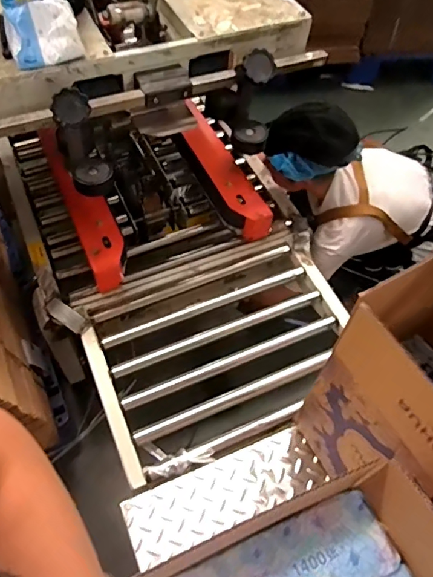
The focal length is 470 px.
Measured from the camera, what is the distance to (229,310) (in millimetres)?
1154

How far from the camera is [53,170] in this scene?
134.8 cm

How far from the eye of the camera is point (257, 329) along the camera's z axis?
1114mm

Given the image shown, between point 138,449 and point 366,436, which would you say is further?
point 138,449

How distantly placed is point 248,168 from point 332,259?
365mm

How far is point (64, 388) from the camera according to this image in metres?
1.420

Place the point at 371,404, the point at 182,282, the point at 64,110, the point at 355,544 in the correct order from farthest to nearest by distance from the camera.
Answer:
the point at 182,282
the point at 64,110
the point at 371,404
the point at 355,544

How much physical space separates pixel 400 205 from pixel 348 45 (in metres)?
1.412

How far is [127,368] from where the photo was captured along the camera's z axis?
1026 mm

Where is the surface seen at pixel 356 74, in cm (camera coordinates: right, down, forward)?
(76.5, -117.6, 260.0)

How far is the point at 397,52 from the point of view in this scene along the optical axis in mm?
2522

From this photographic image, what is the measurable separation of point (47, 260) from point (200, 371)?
0.490 meters

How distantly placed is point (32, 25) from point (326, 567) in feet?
3.012

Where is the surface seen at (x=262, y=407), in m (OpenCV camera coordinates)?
(0.098, 0.255, 1.013)

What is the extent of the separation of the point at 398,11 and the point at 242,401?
7.502 ft

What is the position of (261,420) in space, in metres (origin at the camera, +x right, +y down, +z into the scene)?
(0.093, 0.275, 0.990)

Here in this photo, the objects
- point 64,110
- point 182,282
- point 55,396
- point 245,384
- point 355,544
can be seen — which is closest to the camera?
point 355,544

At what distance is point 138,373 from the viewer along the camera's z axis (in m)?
1.027

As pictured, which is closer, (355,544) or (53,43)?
(355,544)

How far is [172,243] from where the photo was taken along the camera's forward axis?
125.3 cm

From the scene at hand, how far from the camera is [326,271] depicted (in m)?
1.363

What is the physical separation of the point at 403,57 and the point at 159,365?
7.592ft

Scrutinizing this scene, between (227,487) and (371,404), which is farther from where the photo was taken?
(227,487)
